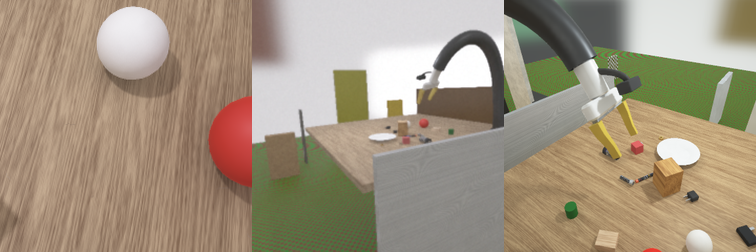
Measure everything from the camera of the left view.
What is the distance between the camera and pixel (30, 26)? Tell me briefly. Estimated at 14.9 inches.
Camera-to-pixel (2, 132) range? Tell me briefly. 13.2 inches, roughly.
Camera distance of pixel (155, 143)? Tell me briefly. The depth is 14.3 inches.
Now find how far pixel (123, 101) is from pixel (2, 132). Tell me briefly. Around 4.0 inches.
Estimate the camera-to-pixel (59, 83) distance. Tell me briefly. 14.3 inches or so.
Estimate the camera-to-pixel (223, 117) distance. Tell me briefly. 13.2 inches from the camera.
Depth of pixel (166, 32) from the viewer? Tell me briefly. It's roughly 13.8 inches from the lens.
